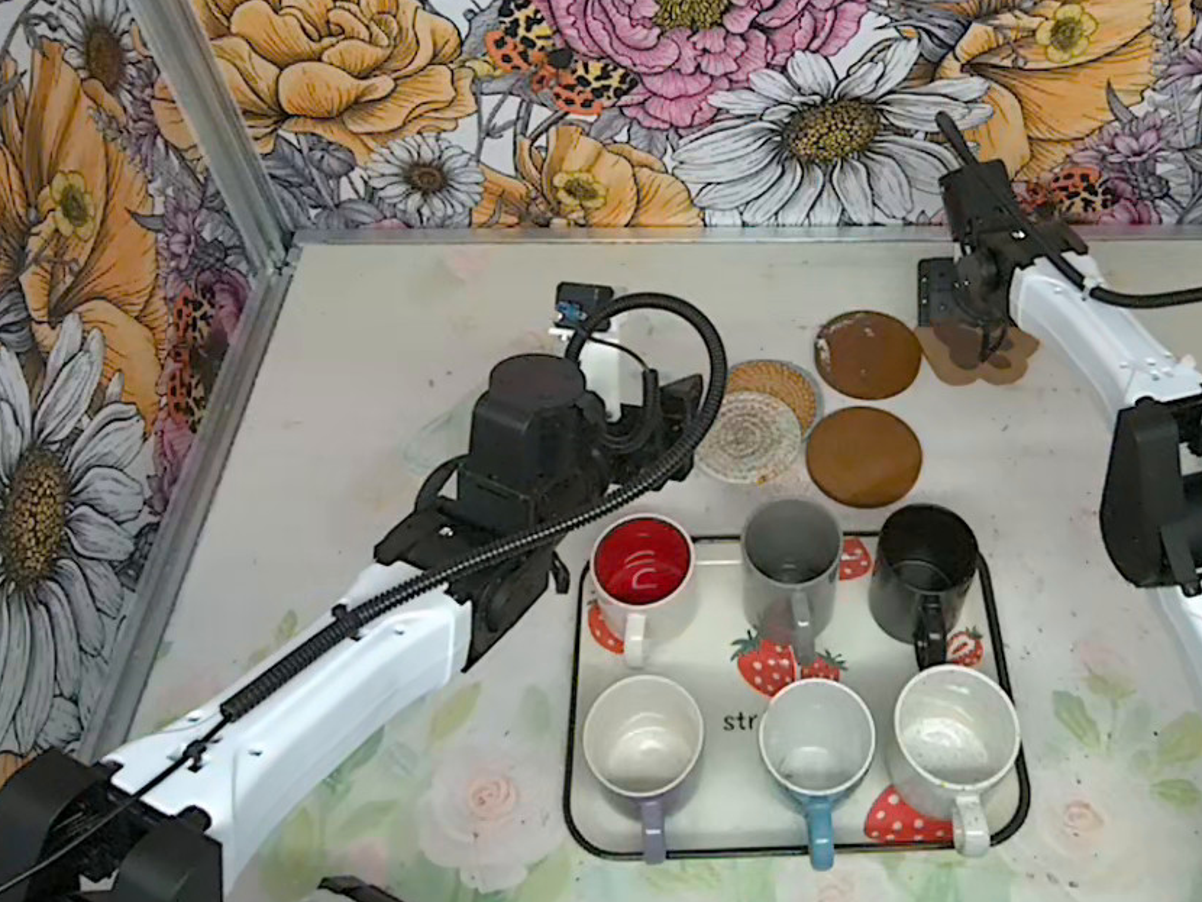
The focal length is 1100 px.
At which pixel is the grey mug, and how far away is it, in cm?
(789, 565), 93.6 cm
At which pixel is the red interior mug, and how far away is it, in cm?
(640, 562), 94.9 cm
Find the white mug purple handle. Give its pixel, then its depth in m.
(643, 736), 0.866 m
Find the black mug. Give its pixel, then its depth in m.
(924, 566), 0.948 m
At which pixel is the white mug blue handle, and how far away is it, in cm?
(814, 742), 86.2 cm
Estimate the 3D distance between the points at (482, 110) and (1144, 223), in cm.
76.7
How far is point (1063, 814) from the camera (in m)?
0.840
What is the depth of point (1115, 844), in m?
0.829
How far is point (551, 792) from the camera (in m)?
0.851
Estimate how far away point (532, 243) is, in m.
1.260
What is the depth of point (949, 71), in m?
1.127
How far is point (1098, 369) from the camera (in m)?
0.775
